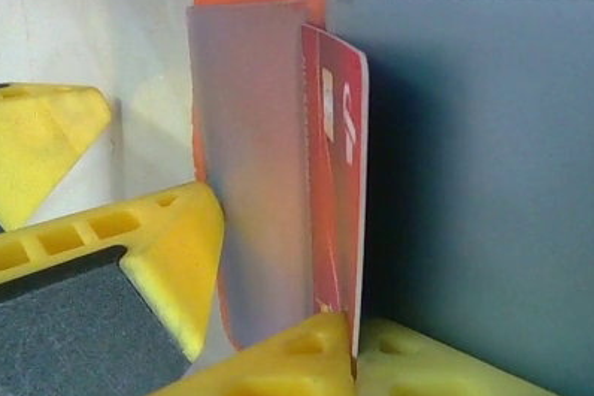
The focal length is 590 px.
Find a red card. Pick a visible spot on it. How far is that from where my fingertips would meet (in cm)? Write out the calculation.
Where the fingertips would meet: pixel (354, 345), depth ≈ 9.4 cm
Red card: pixel (335, 67), depth ≈ 8.6 cm
Forward = object depth - fingertip depth = 8.6 - 9.4 = -0.8 cm
Right of the fingertips ≈ -0.3 cm
Down from the fingertips ≈ -4.4 cm
Distance = √(forward² + right² + down²) = √((-0.8)² + (-0.3)² + (-4.4)²) = 4.5 cm
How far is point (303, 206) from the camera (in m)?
0.121
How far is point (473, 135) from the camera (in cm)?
7.3
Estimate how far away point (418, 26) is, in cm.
7.8
